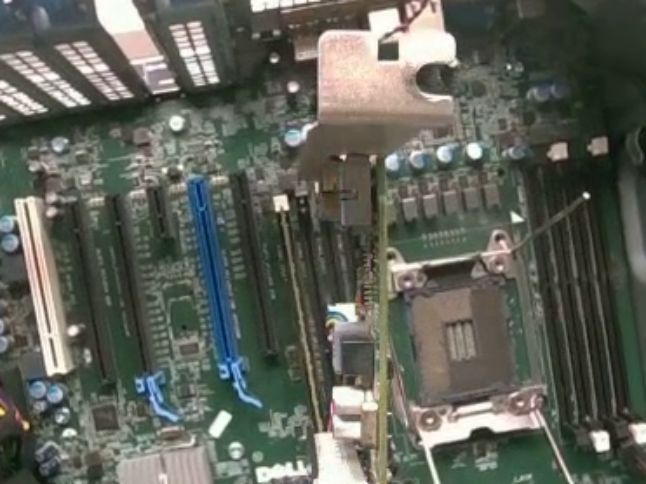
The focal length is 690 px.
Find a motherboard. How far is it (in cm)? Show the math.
Position in the image: (178, 300)
Edges: (1, 369), (624, 285)
Size in the image = √((624 − 1)² + (369 − 285)²) = 629 px
Real size ≈ 31.2 cm
Distance = focal length × real size / size in the image = 690 × 31.2 / 629 = 34.2 cm
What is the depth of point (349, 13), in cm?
31.7
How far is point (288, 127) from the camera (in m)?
0.339
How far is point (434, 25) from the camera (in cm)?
30.9
